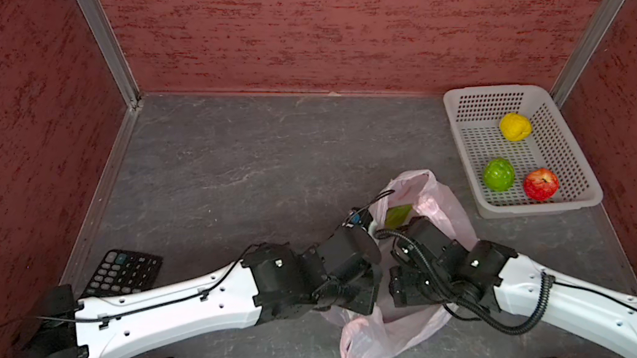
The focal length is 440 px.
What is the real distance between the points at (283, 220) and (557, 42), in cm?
82.8
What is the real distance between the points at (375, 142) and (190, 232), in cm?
49.5
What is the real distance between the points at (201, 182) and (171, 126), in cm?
21.1
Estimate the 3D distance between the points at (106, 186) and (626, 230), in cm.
121.9
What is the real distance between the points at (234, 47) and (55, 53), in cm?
40.0
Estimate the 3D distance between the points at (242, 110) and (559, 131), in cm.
79.9
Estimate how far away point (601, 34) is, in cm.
109.3
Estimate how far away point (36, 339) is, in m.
0.46
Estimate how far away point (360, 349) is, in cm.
66.6
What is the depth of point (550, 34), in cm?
112.5
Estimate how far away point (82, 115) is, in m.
1.03
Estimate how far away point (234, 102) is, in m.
1.23
